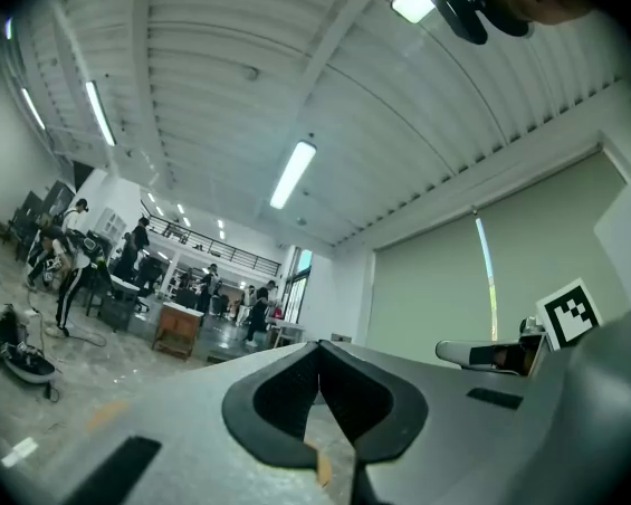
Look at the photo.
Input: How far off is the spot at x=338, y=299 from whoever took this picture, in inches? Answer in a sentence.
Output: The camera sees the spot at x=338, y=299 at a depth of 122.2 inches.
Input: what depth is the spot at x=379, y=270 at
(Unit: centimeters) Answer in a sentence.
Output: From the viewpoint of this photo, the spot at x=379, y=270 is 274.0 centimeters away.
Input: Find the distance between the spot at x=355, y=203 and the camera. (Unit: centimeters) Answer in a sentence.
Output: The camera is separated from the spot at x=355, y=203 by 249.9 centimeters.
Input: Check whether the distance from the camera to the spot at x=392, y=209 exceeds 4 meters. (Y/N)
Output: N.
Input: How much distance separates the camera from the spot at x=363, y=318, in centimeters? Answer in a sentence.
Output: The estimated depth of the spot at x=363, y=318 from the camera is 246.3 centimeters.
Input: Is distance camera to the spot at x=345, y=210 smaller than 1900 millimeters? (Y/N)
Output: N.
